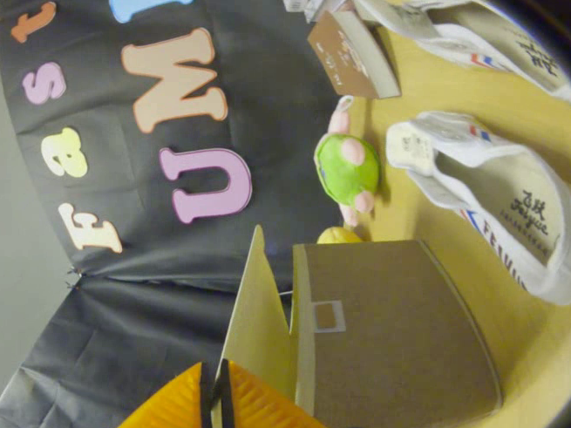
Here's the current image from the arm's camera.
### Find which of the brown cardboard storage box seen at (390, 339) and the point at (208, 270) lies farther from the camera.
the point at (208, 270)

### hey which is further back, the point at (98, 345) or the point at (130, 252)
the point at (130, 252)

### At what distance from the camera does the point at (353, 280) appear in millimeters?
about 262 mm

### Say whether the point at (330, 106) sits closer to the lens than the point at (152, 163) does. (Y/N)
Y

### I'm wondering how far the brown cardboard storage box seen at (390, 339) is from the point at (130, 252). (Unit: millimeters)
about 1340 mm

